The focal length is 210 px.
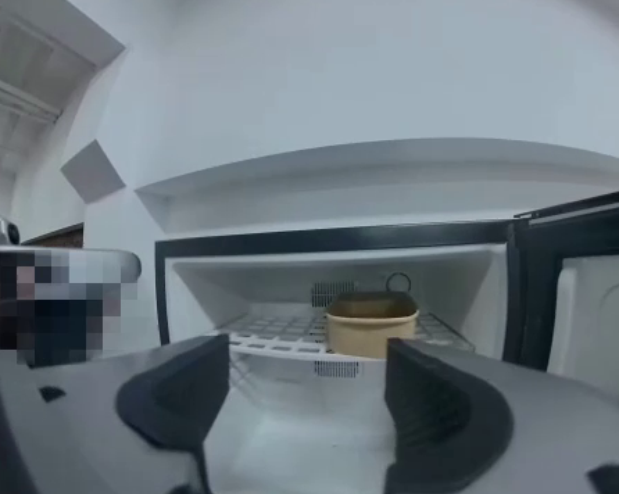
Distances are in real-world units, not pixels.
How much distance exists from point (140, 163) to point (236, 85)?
46.6 cm

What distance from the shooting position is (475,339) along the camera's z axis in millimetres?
188

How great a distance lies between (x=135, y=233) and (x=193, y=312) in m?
0.636

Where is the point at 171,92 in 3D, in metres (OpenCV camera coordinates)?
(-0.562, -0.625, 0.640)

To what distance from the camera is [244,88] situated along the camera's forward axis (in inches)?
22.05

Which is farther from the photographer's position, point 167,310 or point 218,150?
point 218,150

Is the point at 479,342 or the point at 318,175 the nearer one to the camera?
the point at 479,342

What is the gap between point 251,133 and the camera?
544 millimetres

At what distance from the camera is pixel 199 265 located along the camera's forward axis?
252mm

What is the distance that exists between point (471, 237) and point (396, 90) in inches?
19.96

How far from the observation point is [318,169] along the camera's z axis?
0.649 meters

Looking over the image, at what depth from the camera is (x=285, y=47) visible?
0.540 m

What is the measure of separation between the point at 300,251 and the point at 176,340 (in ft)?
0.664

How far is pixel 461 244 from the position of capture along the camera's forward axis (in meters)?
0.182

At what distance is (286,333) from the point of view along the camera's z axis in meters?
0.303

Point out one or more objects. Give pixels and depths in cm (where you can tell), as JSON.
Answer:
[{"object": "tan container", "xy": [372, 324], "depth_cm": 19.7}, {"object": "wire shelf", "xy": [269, 335]}, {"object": "open fridge", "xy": [337, 240], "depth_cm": 21.3}]

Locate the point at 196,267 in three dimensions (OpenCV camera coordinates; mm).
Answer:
(-149, 27, 257)

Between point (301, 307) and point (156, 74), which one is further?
point (156, 74)
